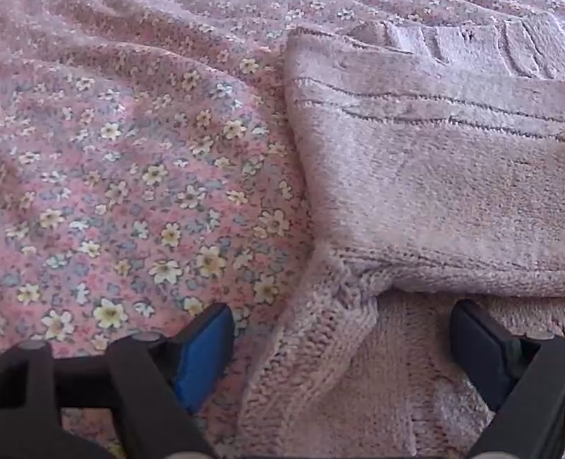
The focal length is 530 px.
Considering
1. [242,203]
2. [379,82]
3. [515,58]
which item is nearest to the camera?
[242,203]

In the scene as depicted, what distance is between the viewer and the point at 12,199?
8.11 inches

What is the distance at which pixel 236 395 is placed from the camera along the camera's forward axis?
0.143m

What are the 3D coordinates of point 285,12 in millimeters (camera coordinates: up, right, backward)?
(151, 0, -346)

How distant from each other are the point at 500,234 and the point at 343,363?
7.2 centimetres

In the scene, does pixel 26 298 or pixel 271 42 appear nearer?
pixel 26 298

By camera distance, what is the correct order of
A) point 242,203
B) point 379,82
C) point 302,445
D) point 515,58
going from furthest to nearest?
point 515,58, point 379,82, point 242,203, point 302,445

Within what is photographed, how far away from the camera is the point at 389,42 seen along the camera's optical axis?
27.4cm

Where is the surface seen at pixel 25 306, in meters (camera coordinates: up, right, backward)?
(-0.028, -0.090, -0.165)

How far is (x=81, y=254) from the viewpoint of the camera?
0.600 feet

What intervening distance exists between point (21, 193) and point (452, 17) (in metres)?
0.296

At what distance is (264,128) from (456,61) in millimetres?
126

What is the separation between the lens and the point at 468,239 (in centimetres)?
16.3

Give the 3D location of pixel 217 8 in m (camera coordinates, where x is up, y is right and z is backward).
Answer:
(0.161, -0.050, -0.359)

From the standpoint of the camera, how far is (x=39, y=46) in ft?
1.077

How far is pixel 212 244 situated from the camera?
0.185 m

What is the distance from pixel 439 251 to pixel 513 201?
46mm

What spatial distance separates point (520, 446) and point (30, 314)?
0.155 meters

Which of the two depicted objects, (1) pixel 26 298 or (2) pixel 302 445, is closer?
(2) pixel 302 445

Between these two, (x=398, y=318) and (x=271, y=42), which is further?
(x=271, y=42)

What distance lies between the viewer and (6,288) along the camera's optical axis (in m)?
0.171

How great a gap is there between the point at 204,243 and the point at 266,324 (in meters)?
0.041

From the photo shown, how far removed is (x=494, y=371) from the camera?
106 millimetres
